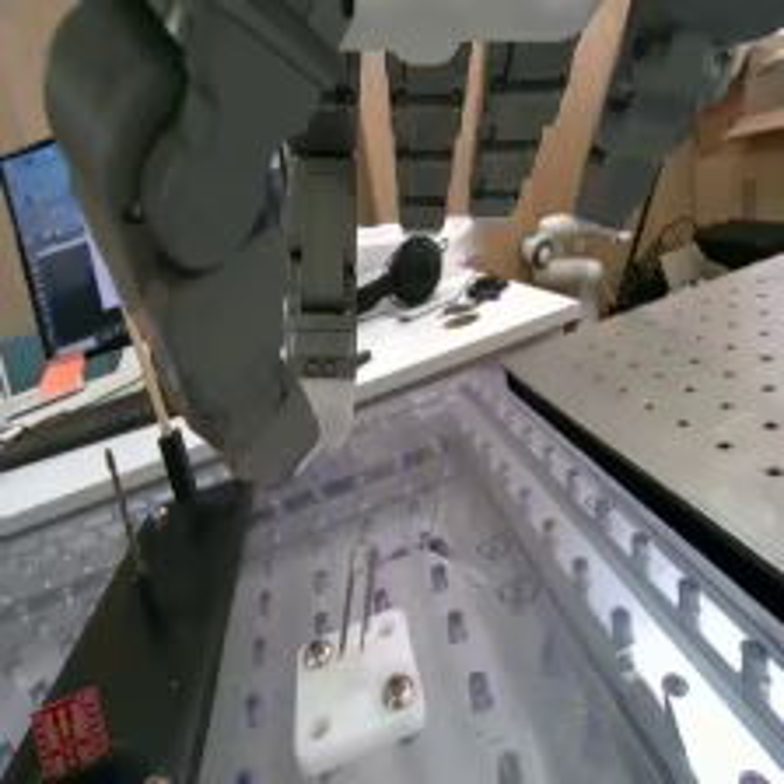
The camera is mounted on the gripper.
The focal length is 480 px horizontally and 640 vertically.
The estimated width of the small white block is 0.039 meters.
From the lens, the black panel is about 0.209 meters away.
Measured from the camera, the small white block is 0.148 meters away.
